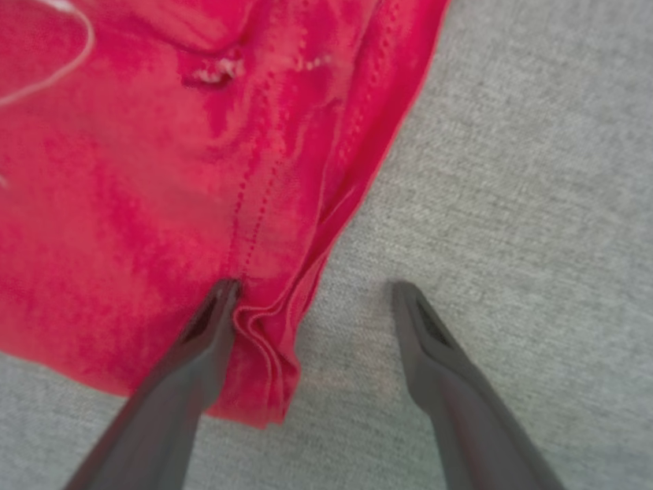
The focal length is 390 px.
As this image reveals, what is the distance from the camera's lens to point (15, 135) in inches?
3.47

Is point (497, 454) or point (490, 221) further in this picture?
point (490, 221)

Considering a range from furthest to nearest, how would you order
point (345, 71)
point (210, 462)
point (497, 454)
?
point (210, 462) > point (345, 71) > point (497, 454)

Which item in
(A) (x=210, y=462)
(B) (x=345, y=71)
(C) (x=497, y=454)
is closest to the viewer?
(C) (x=497, y=454)

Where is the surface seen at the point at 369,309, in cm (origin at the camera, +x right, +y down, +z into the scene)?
(1.0, 1.6, 9.5)

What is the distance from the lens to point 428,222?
3.62 inches

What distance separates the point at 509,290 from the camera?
9.4cm

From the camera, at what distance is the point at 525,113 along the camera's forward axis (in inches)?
3.49

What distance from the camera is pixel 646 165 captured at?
9.0cm

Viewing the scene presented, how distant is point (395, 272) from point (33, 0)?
0.345ft

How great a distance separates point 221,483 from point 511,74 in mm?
128

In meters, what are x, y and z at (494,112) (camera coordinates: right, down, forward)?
(0.037, -0.029, 0.088)

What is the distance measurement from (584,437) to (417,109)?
0.09m

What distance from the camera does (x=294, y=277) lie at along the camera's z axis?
0.09 m

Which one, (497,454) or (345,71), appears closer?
(497,454)

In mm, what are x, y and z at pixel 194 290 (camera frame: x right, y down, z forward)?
(-33, 11, 94)

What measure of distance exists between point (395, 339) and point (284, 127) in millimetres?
57

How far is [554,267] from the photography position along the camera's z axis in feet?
0.31

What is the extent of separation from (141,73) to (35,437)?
0.11 metres

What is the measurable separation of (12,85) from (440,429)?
0.401 feet

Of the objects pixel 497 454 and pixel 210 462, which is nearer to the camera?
pixel 497 454

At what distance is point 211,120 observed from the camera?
86mm

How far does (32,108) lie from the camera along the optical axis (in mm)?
87
